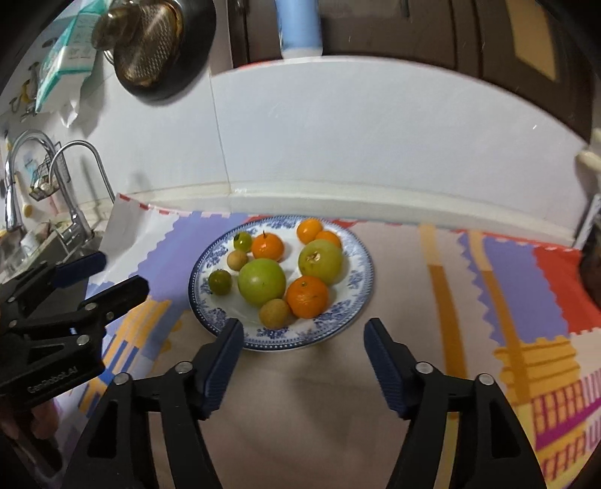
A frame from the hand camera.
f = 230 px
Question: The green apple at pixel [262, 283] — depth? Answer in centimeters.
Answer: 21.6

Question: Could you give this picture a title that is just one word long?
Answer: Kitchen

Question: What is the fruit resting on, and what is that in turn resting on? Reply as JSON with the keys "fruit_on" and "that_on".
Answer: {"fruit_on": "a blue and white plate", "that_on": "a colorful patterned covering"}

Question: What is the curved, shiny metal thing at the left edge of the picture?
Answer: It is a faucet at a sink.

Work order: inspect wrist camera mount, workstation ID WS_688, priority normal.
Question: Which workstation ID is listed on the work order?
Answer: WS_688

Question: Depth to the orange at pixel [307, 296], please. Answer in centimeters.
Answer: 21.0

